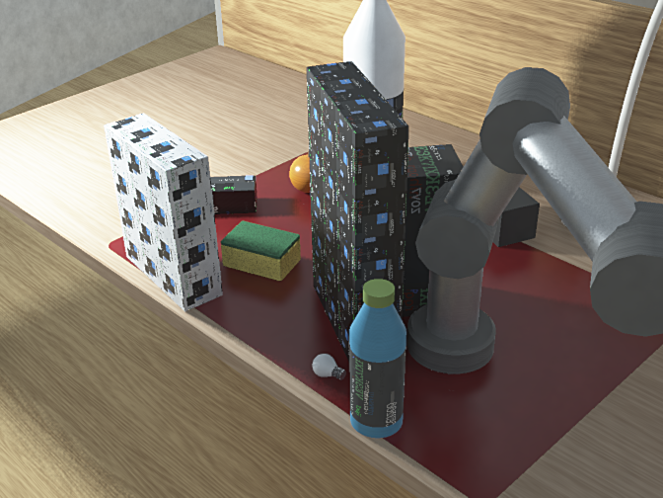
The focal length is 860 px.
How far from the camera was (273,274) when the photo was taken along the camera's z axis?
112.7 cm

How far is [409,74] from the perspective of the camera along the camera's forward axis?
1.573m

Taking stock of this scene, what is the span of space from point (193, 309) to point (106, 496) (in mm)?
979

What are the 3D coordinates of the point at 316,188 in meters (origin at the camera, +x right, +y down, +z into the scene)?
(-0.018, -0.071, 1.008)

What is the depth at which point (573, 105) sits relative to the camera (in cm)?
136.2

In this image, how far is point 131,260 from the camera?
117.3 centimetres

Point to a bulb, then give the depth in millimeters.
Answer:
(328, 367), 956 millimeters

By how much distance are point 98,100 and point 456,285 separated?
0.989m

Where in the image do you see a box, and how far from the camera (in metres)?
(166,208), 1.007 metres

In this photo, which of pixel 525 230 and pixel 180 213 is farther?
pixel 525 230

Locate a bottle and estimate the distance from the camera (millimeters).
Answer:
[377,363], 837 millimeters

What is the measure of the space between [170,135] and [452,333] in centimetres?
41.3

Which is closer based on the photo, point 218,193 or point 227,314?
point 227,314

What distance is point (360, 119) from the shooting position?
836 millimetres

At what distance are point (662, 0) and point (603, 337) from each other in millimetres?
411

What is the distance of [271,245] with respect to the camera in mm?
1129

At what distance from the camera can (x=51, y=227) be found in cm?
125.7

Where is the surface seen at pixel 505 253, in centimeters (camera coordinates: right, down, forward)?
(23.7, 0.6, 117.9)

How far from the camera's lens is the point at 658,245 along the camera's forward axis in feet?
2.166
